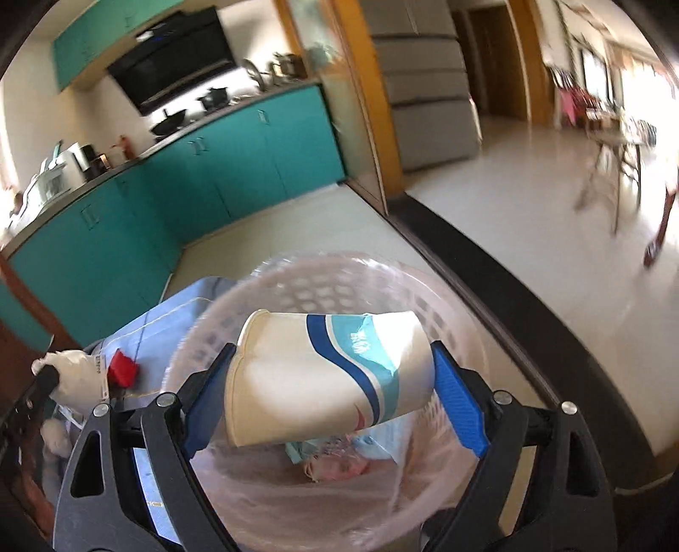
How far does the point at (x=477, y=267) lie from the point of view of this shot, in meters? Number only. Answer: 0.844
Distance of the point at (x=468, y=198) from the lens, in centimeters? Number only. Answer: 124.6
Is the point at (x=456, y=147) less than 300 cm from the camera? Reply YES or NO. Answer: YES
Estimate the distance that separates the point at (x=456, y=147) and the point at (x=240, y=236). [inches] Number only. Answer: 63.9
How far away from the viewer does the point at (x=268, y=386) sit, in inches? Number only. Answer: 3.6
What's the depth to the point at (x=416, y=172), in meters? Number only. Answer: 1.655
